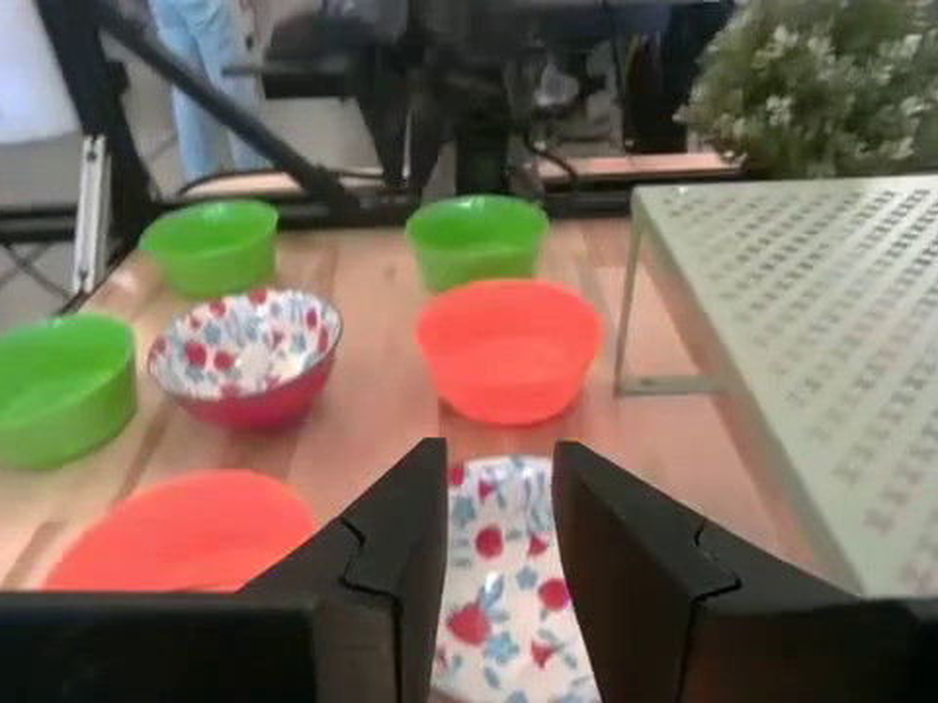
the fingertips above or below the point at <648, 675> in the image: Above.
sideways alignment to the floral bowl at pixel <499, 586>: 17 millimeters to the right.
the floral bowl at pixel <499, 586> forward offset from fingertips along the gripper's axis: 140 millimeters.
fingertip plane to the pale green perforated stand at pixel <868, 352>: 104 millimeters.
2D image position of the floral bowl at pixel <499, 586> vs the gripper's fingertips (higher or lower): Lower.
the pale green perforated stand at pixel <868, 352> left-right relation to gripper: Right.
